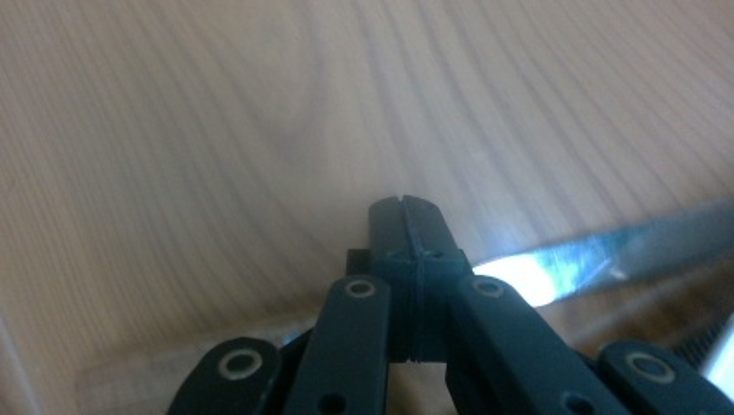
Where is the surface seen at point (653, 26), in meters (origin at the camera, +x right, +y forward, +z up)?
(0.087, 0.113, 0.055)

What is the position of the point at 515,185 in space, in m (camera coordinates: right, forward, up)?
(0.044, 0.112, 0.006)

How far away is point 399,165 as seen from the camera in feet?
0.377

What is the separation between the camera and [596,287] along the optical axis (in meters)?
0.108

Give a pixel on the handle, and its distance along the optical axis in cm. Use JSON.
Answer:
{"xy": [156, 369], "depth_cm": 11.3}

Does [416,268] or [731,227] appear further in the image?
[731,227]

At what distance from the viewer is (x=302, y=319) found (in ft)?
0.368

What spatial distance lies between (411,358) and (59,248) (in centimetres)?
11.6

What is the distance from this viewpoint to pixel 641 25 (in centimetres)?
11.4

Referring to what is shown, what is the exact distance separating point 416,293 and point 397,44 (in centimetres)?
8.1

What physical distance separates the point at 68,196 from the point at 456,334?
127 mm

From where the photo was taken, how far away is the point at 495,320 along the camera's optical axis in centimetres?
6.2

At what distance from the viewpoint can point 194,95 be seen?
0.398 ft

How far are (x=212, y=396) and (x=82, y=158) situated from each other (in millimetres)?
110

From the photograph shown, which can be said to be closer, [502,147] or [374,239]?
[374,239]

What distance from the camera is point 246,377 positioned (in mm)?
53

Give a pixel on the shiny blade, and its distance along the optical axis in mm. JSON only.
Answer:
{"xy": [606, 251], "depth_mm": 108}

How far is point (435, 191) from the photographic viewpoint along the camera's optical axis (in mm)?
113
